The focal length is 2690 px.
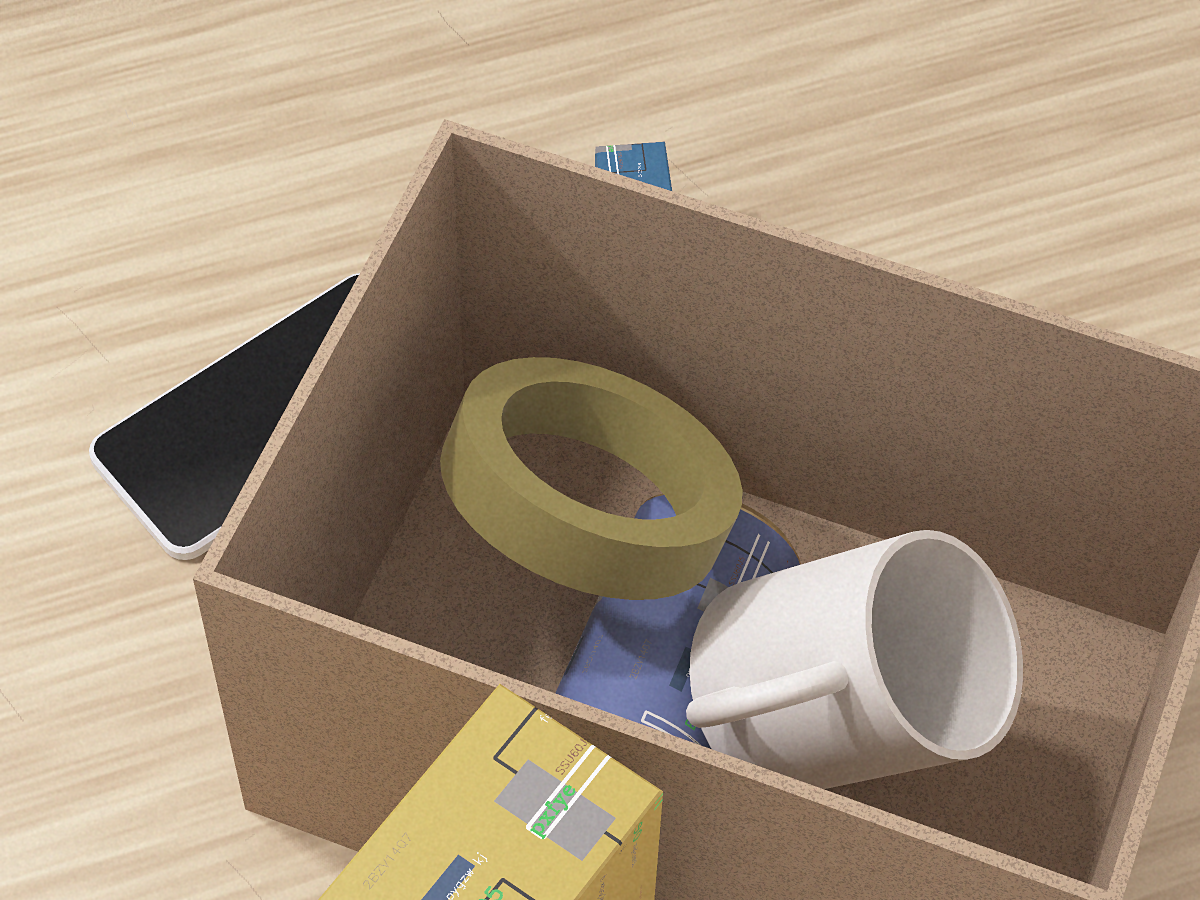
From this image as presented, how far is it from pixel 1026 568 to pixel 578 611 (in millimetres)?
172

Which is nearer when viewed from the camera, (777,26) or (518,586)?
(518,586)

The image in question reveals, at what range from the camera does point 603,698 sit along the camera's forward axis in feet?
3.070

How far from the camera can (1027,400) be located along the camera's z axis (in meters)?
0.938

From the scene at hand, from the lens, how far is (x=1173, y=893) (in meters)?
0.972

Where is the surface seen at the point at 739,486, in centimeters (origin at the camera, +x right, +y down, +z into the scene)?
(4.9, 1.3, 95.0)

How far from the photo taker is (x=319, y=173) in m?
1.143

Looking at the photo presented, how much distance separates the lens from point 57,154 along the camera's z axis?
45.15 inches

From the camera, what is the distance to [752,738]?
36.18 inches

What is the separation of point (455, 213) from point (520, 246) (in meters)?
0.026

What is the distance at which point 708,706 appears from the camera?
2.878 feet

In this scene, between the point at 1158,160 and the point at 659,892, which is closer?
the point at 659,892

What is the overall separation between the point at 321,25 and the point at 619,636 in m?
0.371

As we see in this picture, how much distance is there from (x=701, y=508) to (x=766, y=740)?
0.083 metres

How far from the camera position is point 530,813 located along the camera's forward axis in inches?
29.67

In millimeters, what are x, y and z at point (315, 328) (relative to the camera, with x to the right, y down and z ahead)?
(-116, -49, 1090)

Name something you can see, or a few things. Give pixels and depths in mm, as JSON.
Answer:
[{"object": "mug", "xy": [835, 672], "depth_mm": 875}]

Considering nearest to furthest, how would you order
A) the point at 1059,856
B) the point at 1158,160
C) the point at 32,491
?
the point at 1059,856 → the point at 32,491 → the point at 1158,160
